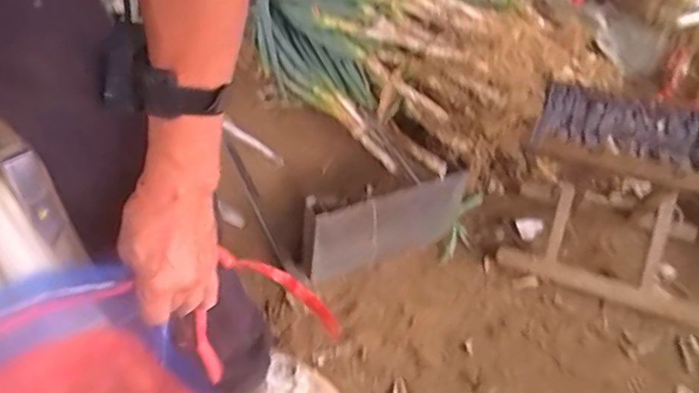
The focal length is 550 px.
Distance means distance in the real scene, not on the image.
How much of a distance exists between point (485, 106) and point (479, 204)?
206 mm

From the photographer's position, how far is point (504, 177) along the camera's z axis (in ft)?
3.65

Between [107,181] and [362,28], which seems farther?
[362,28]

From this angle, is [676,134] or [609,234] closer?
[676,134]

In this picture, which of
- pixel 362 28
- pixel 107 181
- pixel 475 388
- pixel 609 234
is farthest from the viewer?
pixel 362 28

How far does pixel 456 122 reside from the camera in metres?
1.13

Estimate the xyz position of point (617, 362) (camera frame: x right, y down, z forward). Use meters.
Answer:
(0.396, 0.246, 0.814)

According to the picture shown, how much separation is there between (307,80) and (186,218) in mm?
904

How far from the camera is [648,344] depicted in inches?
32.33

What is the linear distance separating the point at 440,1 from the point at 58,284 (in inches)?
39.97

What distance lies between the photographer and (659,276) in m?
0.93

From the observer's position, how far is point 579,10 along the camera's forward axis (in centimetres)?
150.8

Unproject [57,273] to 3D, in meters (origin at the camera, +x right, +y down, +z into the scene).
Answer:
(-0.220, 0.058, 0.407)

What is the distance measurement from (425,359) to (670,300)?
1.356 feet

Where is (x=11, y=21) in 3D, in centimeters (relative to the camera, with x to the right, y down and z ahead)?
(-25.8, -13.4, 41.4)

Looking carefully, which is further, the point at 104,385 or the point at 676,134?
the point at 676,134

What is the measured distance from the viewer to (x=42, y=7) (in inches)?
16.44

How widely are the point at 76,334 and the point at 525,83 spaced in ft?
3.32

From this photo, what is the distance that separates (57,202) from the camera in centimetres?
53.5

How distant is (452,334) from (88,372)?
1.920 ft

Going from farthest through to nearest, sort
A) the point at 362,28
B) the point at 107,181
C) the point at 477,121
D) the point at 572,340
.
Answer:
the point at 362,28, the point at 477,121, the point at 572,340, the point at 107,181

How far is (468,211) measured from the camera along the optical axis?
1.12 meters

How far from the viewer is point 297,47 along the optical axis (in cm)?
133.0
